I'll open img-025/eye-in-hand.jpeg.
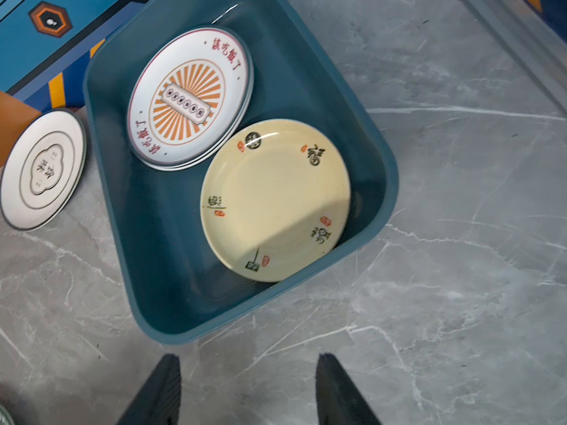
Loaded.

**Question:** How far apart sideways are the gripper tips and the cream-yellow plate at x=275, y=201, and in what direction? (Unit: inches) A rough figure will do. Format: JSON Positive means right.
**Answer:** {"right_in": 1}

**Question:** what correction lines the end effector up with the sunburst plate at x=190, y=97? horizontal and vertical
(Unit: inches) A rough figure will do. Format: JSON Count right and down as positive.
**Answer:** {"right_in": -3, "down_in": 0}

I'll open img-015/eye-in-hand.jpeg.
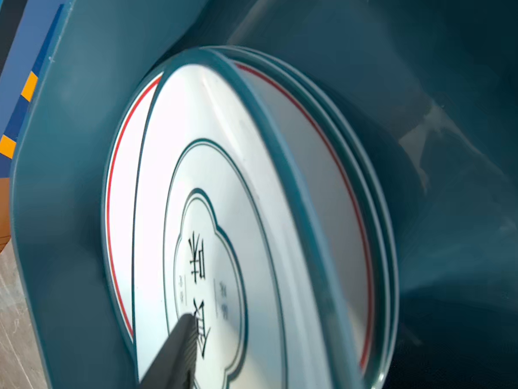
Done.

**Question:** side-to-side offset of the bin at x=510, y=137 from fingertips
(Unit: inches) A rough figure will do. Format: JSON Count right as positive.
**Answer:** {"right_in": 3}

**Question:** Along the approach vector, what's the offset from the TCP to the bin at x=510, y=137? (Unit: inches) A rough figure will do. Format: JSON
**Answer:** {"result_in": 1}

